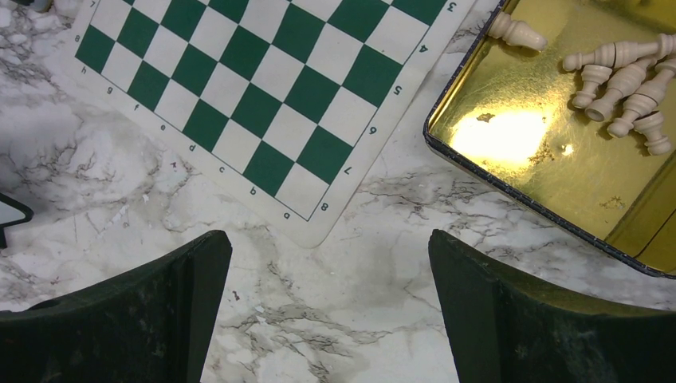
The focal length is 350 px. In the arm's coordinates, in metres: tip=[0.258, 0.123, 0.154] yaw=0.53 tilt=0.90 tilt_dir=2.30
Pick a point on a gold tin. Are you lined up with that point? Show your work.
Gold tin: at (505, 127)
Where the gripper would land if lowered vertically: (376, 216)
Offset right in the image ≈ 0.098 m
Offset up in the image ≈ 0.068 m
Image right, in the arm's axes = (cos(yaw), sin(yaw)) = (cos(0.53), sin(0.53)) = (0.863, 0.506)
Image up, in the arm's axes = (-sin(yaw), cos(yaw)) = (-0.506, 0.863)
Move = offset right × image right + offset up × image up = 0.098 × (0.863, 0.506) + 0.068 × (-0.506, 0.863) = (0.050, 0.108) m
Target = tip + move = (0.258, 0.123) + (0.050, 0.108) = (0.308, 0.231) m
Length of the move = √(0.050² + 0.108²) = 0.119 m
Lined up (within 0.02 m)? 0.119 ≥ 0.02, so no
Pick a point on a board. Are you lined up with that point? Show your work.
Board: at (271, 84)
Where the gripper would land if lowered vertically: (376, 216)
Offset right in the image ≈ -0.090 m
Offset up in the image ≈ 0.114 m
Image right, in the arm's axes = (cos(yaw), sin(yaw)) = (cos(0.53), sin(0.53)) = (0.863, 0.506)
Image up, in the arm's axes = (-sin(yaw), cos(yaw)) = (-0.506, 0.863)
Move = offset right × image right + offset up × image up = -0.090 × (0.863, 0.506) + 0.114 × (-0.506, 0.863) = (-0.135, 0.053) m
Target = tip + move = (0.258, 0.123) + (-0.135, 0.053) = (0.123, 0.176) m
Length of the move = √((-0.135)² + 0.053²) = 0.145 m
Lined up (within 0.02 m)? 0.145 ≥ 0.02, so no
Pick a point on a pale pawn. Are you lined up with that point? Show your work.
Pale pawn: at (510, 29)
Where the gripper would land if lowered vertically: (376, 216)
Offset right in the image ≈ 0.098 m
Offset up in the image ≈ 0.132 m
Image right, in the arm's axes = (cos(yaw), sin(yaw)) = (cos(0.53), sin(0.53)) = (0.863, 0.506)
Image up, in the arm's axes = (-sin(yaw), cos(yaw)) = (-0.506, 0.863)
Move = offset right × image right + offset up × image up = 0.098 × (0.863, 0.506) + 0.132 × (-0.506, 0.863) = (0.018, 0.164) m
Target = tip + move = (0.258, 0.123) + (0.018, 0.164) = (0.276, 0.287) m
Length of the move = √(0.018² + 0.164²) = 0.165 m
Lined up (within 0.02 m)? 0.165 ≥ 0.02, so no
